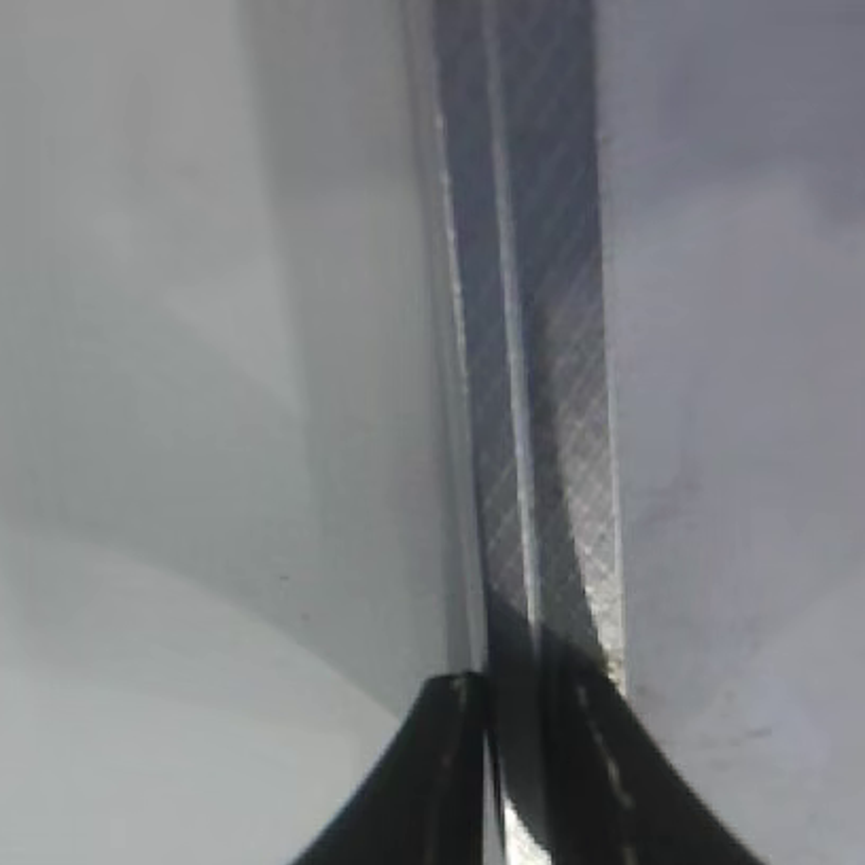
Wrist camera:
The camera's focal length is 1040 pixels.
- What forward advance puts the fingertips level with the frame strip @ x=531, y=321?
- approx. 10mm
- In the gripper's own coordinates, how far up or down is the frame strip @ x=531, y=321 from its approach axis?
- up by 51mm
